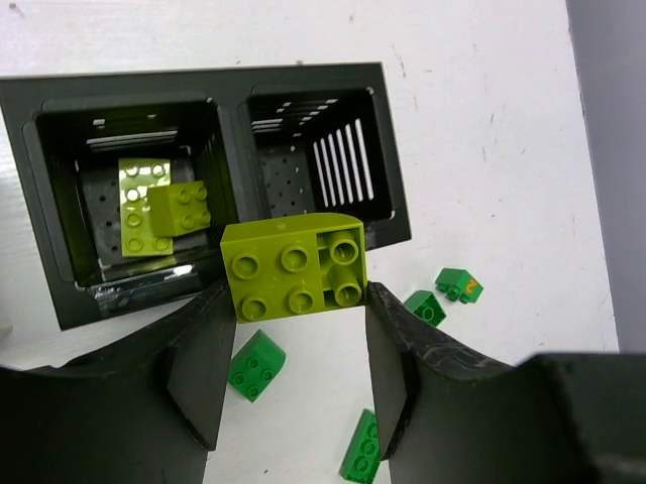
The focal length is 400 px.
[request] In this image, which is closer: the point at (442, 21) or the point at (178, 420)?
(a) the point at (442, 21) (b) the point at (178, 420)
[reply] b
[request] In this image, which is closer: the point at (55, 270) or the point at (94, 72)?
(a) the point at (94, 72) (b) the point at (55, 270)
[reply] b
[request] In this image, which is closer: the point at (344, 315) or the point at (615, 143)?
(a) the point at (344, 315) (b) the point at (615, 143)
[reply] a
